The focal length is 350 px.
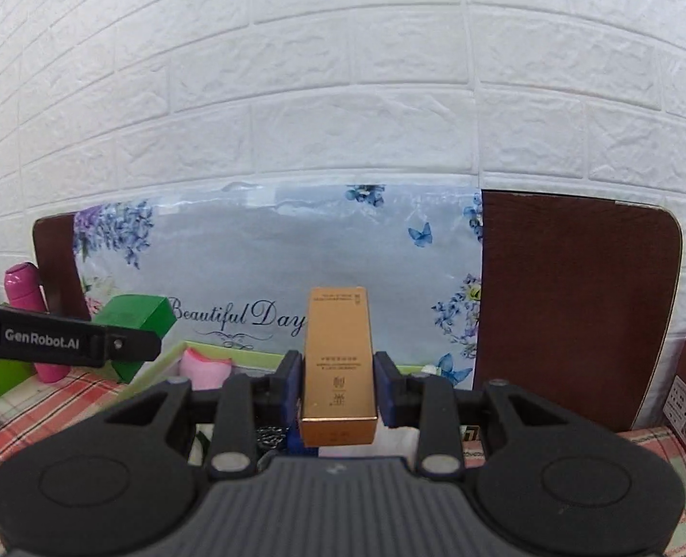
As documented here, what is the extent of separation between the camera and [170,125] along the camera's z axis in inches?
12.94

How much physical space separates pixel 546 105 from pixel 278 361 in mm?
348

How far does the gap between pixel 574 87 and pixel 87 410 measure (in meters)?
0.663

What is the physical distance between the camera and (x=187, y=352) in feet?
1.213

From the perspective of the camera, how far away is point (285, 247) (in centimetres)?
31.3

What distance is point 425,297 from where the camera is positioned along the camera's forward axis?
29.7cm

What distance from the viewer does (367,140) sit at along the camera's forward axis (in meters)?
0.292

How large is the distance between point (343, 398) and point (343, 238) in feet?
0.635

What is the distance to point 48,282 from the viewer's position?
0.445 meters

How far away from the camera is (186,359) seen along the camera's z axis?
0.366m

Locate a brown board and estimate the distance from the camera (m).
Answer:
(570, 307), 0.269 m

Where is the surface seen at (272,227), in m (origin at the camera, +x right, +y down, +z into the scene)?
(-0.062, -0.045, 0.311)

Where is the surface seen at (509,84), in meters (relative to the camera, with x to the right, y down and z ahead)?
(0.141, -0.162, 0.246)

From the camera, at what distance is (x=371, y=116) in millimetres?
284

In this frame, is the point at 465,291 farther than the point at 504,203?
Yes

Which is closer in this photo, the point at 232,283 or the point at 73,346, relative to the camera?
the point at 73,346

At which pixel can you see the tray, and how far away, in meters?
[171, 356], 0.358 meters

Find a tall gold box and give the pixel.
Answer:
(338,370)

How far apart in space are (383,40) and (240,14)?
0.487 ft

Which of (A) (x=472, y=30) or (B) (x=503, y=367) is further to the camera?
(B) (x=503, y=367)
